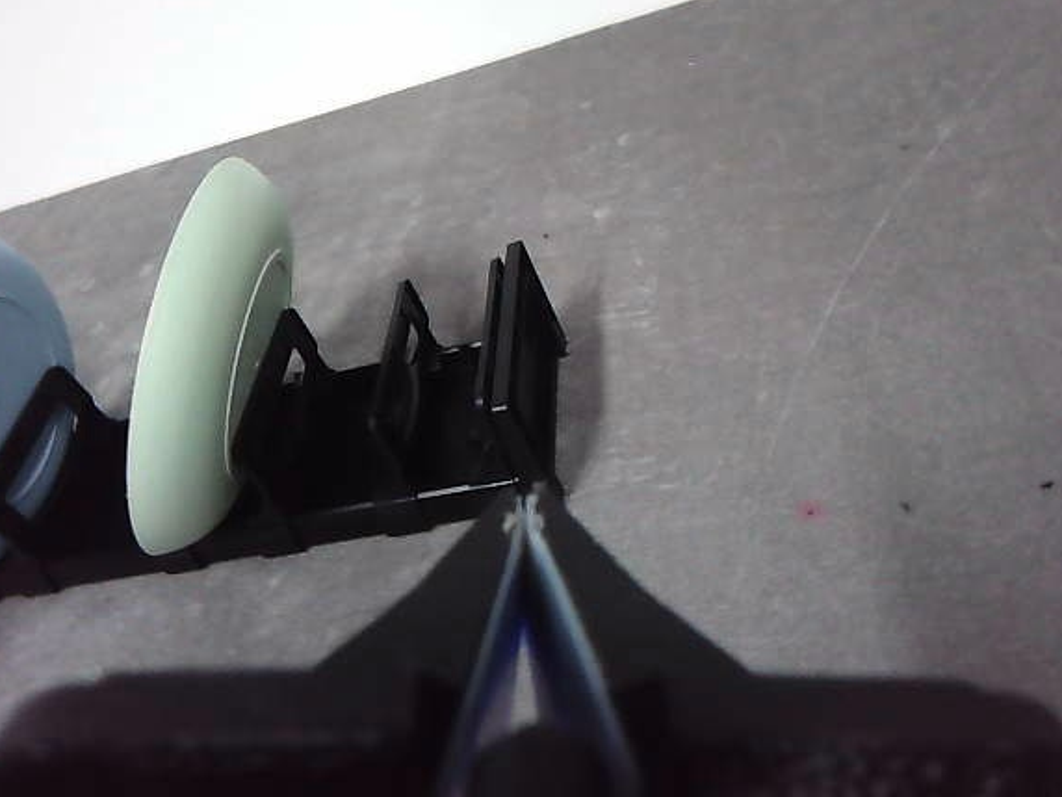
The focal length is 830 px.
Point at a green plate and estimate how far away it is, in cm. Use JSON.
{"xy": [210, 353], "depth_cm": 34.6}
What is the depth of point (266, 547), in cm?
44.3
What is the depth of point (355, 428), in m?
0.481
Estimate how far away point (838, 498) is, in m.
0.359
